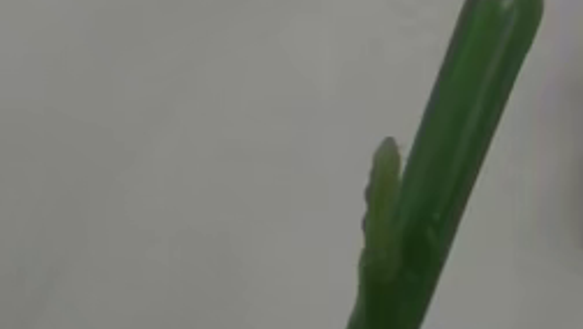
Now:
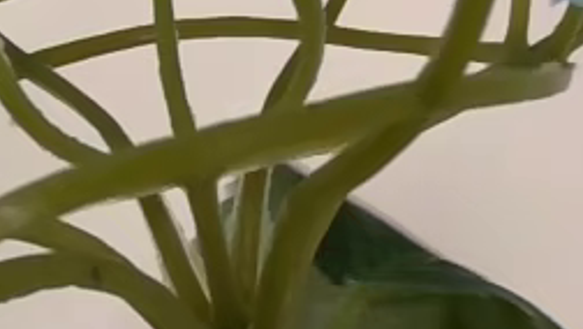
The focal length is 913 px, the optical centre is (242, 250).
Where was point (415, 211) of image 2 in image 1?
out of view
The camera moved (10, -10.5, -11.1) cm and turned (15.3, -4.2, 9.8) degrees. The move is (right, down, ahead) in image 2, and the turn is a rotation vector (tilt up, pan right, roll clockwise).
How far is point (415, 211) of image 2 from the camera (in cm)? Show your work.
In image 1: out of view, so can't triangulate
Depth ~ 37.6 cm
